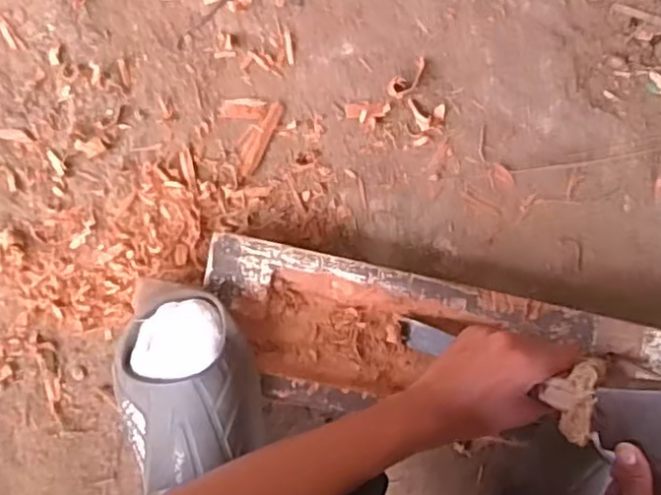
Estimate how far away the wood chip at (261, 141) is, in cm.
62.8
